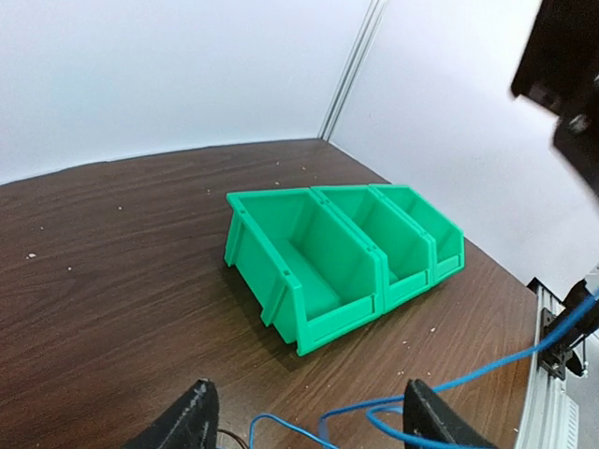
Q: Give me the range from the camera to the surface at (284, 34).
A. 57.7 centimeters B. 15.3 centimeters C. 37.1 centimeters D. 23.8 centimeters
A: A.
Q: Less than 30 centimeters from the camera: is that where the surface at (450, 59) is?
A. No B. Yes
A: A.
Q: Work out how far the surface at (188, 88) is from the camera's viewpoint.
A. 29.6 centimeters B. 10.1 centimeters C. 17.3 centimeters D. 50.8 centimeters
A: D.
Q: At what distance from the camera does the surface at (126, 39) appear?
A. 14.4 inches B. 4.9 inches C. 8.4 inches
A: A.
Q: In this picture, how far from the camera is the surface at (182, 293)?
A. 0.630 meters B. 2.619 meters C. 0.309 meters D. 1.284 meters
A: C.
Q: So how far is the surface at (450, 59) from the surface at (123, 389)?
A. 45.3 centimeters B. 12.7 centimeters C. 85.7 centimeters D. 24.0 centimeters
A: C.
